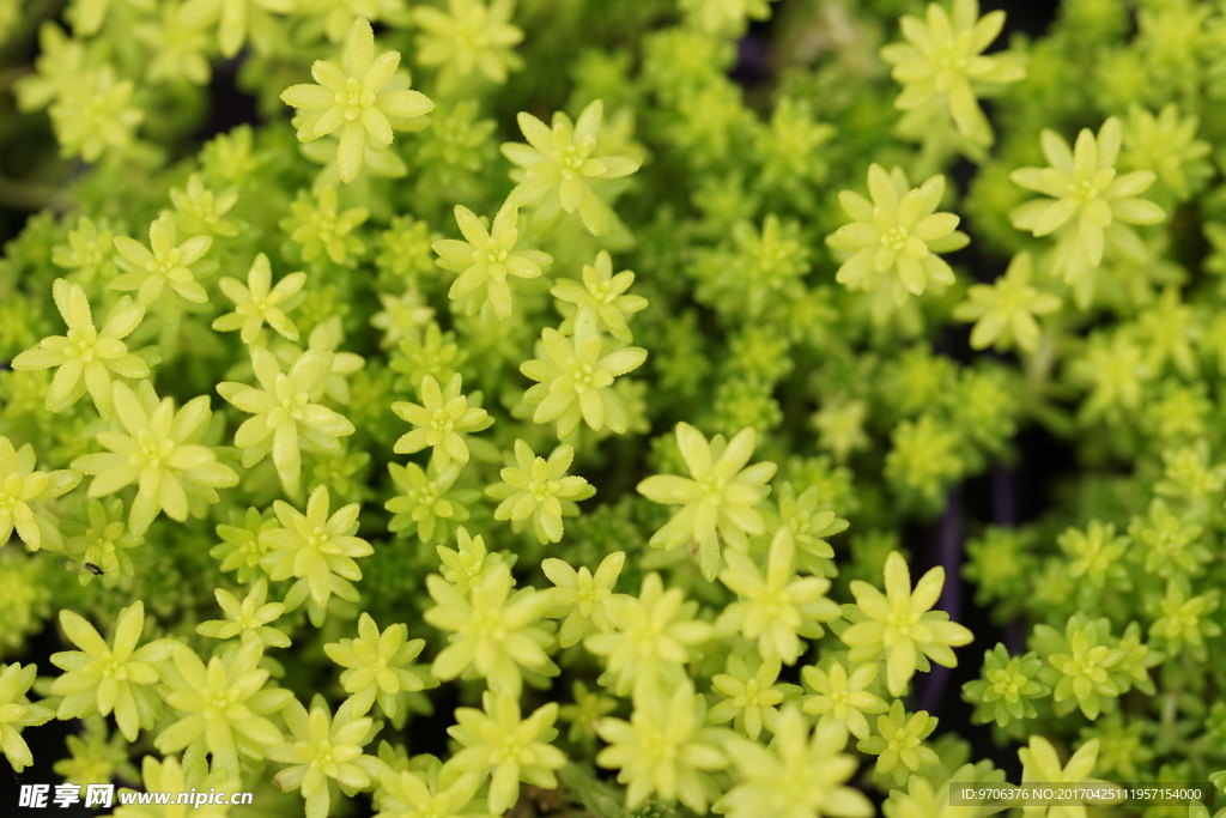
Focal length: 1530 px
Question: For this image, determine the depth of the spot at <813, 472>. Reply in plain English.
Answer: Around 0.162 meters.

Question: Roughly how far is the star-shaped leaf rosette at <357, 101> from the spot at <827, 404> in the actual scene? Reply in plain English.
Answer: Somewhere around 0.062 meters.

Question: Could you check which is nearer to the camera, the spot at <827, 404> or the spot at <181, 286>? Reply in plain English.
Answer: It's the spot at <181, 286>.

